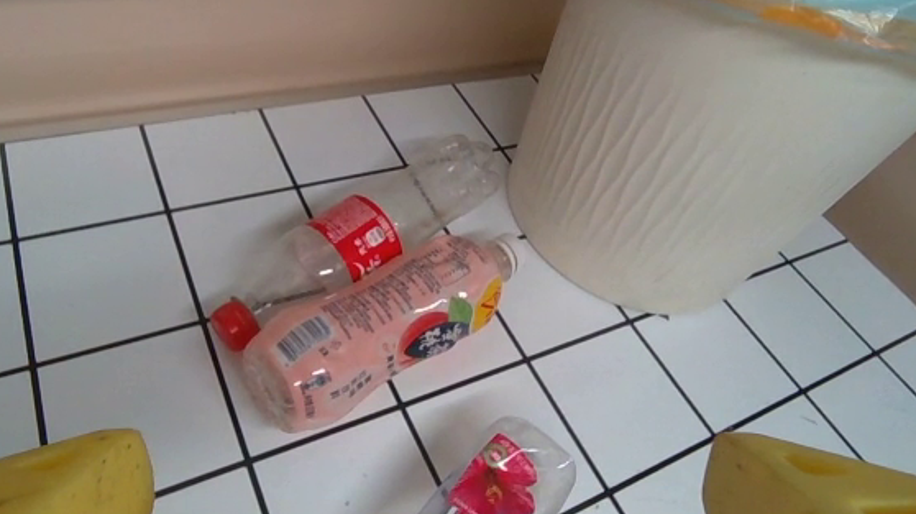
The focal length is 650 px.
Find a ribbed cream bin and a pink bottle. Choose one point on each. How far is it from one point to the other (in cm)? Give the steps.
Ribbed cream bin: pixel (693, 132), depth ≈ 37.9 cm
Pink bottle: pixel (332, 347), depth ≈ 36.1 cm
Gap in the image plane ≈ 24.2 cm
Depth gap = 37.9 − 36.1 = 1.8 cm
Total distance = √(gap in the image plane² + depth gap²) = √(24.2² + 1.8²) = 24.3 cm
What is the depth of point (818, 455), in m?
0.081
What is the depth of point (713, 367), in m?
0.492
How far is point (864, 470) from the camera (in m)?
0.077
